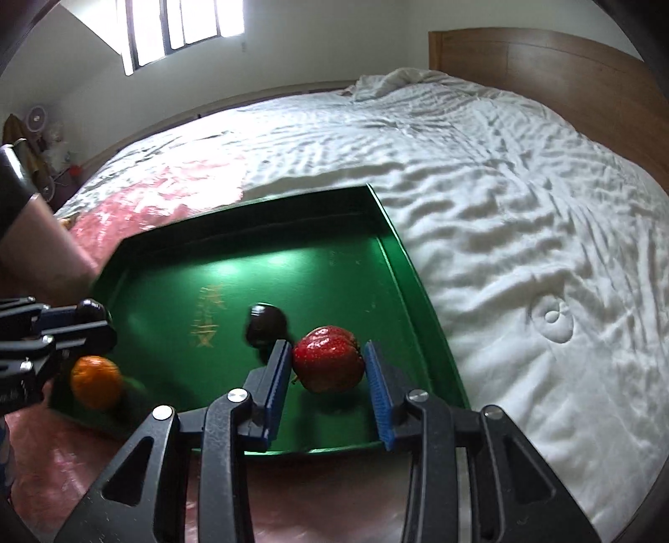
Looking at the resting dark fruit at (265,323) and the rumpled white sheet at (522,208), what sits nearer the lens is the resting dark fruit.
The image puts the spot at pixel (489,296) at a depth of 16 cm.
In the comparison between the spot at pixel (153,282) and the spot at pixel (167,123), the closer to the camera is the spot at pixel (153,282).
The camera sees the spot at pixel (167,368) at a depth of 16 cm.
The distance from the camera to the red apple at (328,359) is 11 cm.
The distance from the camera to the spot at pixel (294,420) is 13 cm.
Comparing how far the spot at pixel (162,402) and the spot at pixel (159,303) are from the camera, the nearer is the spot at pixel (162,402).
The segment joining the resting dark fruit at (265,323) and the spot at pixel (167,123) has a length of 214 cm.
